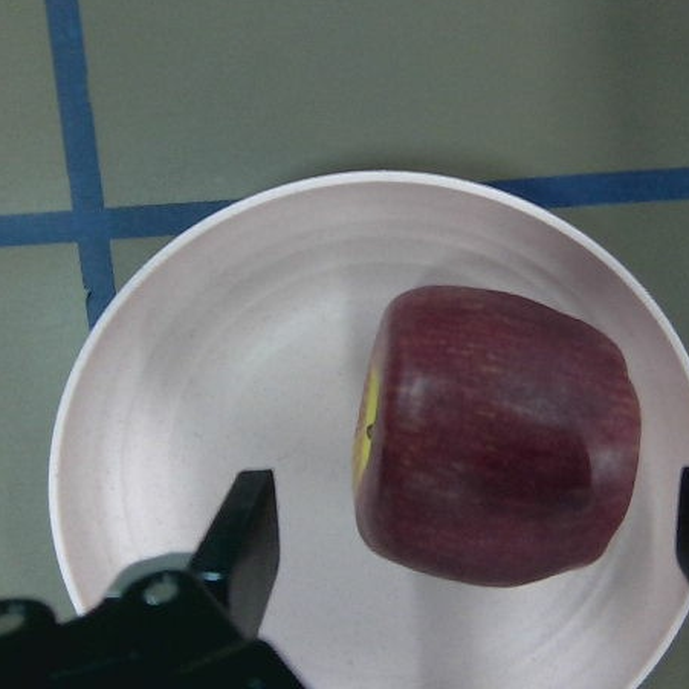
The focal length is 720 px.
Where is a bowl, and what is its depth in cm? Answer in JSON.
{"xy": [220, 368], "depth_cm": 22.4}
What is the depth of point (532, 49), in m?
0.215
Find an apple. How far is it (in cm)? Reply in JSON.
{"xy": [498, 433], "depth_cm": 15.5}
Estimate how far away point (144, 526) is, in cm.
22.9
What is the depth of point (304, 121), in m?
0.218
